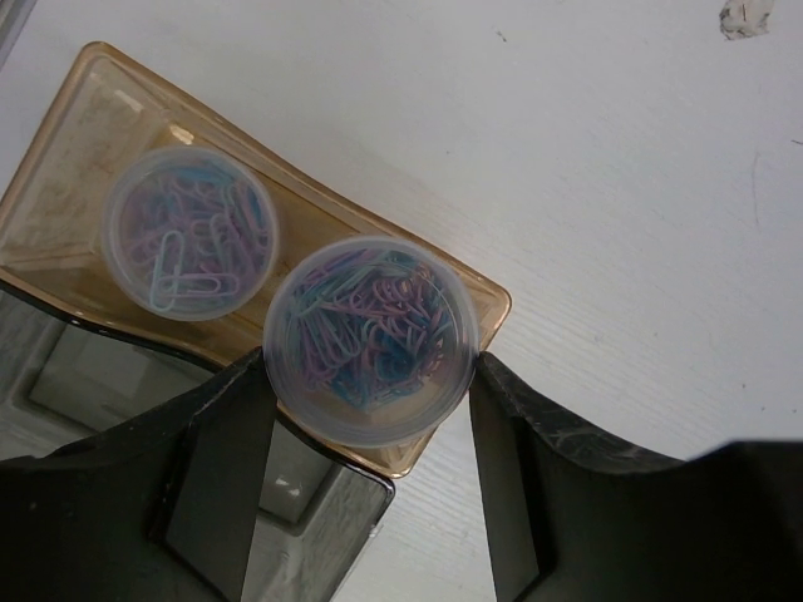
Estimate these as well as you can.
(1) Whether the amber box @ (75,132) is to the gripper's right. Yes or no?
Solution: no
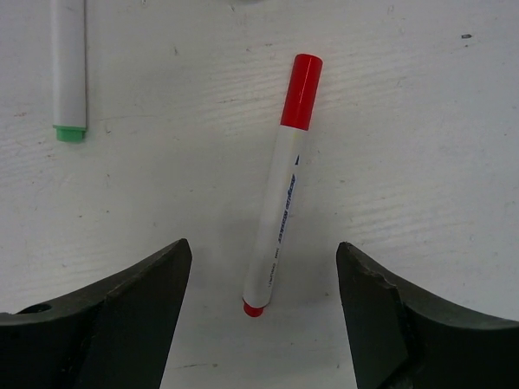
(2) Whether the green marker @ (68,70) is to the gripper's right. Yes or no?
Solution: no
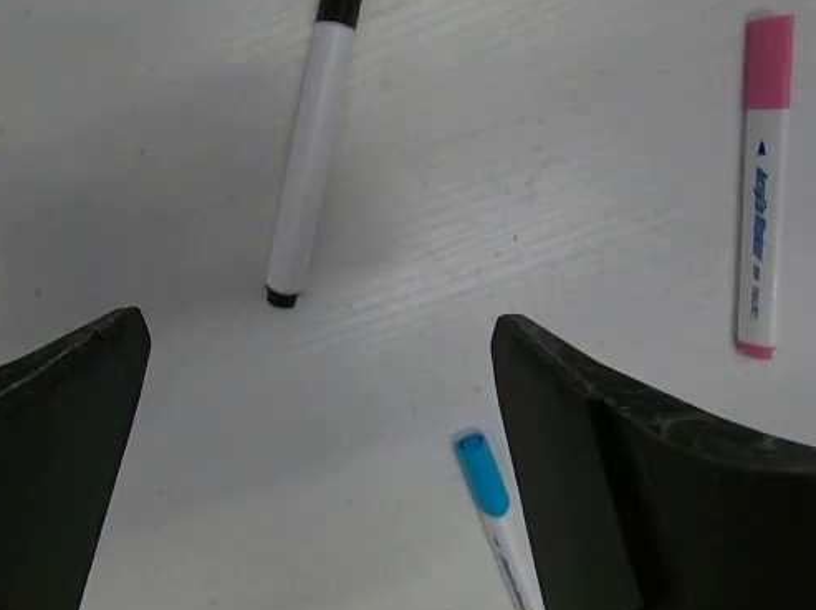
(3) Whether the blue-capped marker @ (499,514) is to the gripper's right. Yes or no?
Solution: yes
